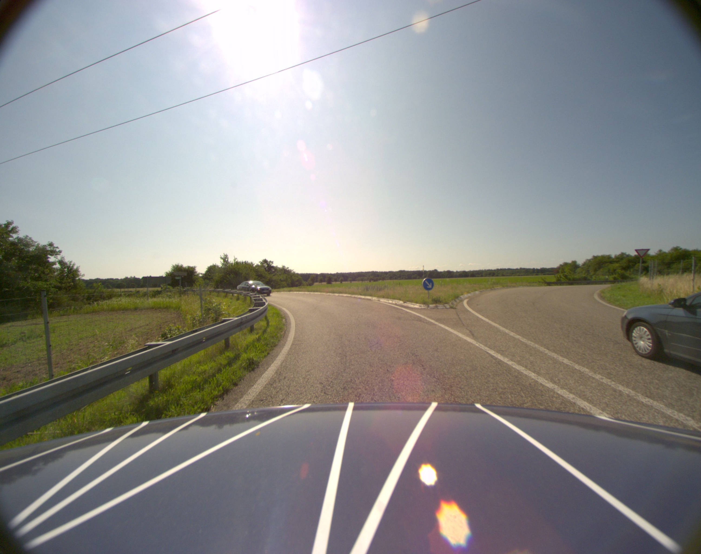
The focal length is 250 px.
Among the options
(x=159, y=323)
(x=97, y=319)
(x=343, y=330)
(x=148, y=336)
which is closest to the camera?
(x=343, y=330)

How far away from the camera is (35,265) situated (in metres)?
18.7

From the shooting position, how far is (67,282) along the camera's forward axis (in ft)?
69.7

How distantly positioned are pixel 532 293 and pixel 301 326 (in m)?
17.4

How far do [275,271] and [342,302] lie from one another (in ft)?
178

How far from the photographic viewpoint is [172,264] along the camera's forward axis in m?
55.2

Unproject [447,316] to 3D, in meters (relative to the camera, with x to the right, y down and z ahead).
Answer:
(3.55, 1.38, 9.17)

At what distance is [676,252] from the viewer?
73633 mm

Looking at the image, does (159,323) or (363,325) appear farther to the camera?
(159,323)

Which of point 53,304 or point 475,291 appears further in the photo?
point 53,304

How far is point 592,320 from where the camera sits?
309 inches

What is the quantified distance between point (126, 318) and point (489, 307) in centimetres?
2270

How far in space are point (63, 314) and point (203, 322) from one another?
17.6 meters

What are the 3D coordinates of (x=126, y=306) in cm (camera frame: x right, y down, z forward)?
(-1938, 232, 2117)

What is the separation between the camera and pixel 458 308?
1120cm

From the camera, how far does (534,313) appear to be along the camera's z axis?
9379mm

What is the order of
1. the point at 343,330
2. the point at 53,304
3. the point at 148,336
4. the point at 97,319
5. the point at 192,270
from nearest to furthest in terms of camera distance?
the point at 343,330 < the point at 148,336 < the point at 97,319 < the point at 53,304 < the point at 192,270

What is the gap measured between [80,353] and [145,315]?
10529 millimetres

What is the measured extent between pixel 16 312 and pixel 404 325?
27100mm

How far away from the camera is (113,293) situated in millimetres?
24749

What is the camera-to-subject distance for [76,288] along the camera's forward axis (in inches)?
951

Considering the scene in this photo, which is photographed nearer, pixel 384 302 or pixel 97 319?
pixel 384 302

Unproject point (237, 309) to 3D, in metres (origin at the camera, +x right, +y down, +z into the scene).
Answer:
(-6.83, 1.76, 14.66)
